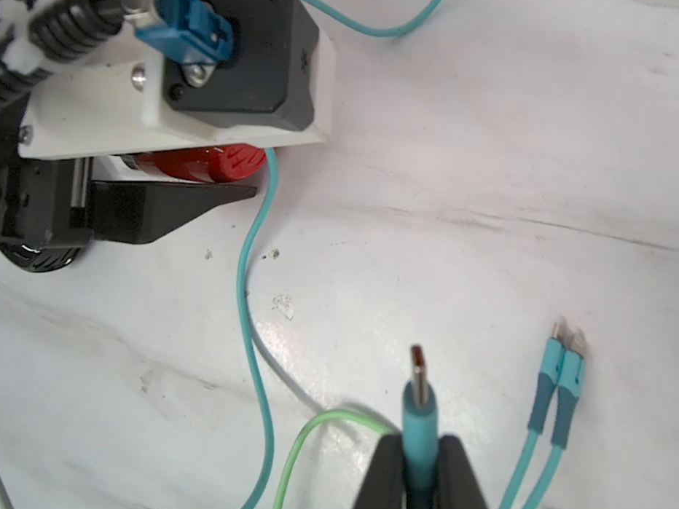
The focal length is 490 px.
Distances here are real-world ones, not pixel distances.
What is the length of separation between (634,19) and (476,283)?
125 mm

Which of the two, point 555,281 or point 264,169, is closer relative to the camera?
point 555,281

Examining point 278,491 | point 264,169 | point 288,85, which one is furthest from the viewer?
point 264,169

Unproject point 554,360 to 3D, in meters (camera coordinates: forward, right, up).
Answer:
(0.184, 0.084, -0.038)

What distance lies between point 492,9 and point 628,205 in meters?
0.104

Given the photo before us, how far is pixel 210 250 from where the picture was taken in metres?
0.269

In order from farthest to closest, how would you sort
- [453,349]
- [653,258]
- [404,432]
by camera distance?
[453,349], [653,258], [404,432]

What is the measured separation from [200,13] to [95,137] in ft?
0.174

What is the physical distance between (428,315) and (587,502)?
0.087m

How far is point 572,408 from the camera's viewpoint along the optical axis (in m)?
0.181

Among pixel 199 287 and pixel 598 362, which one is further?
pixel 199 287

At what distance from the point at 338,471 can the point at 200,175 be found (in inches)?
5.27

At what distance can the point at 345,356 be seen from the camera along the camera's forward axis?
228 millimetres

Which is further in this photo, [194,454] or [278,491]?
[194,454]

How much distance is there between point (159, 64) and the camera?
0.140 meters

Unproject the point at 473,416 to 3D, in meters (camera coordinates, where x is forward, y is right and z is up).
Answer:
(0.200, 0.055, -0.060)

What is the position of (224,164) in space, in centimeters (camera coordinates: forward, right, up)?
(22.3, -4.9, 3.8)

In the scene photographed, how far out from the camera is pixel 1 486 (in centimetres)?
31.7

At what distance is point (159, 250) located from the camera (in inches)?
11.18

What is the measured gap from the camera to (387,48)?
0.232 metres

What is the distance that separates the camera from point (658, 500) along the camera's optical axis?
0.552 ft

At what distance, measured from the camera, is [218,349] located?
25.9 cm

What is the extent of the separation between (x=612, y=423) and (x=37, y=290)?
1.025 feet
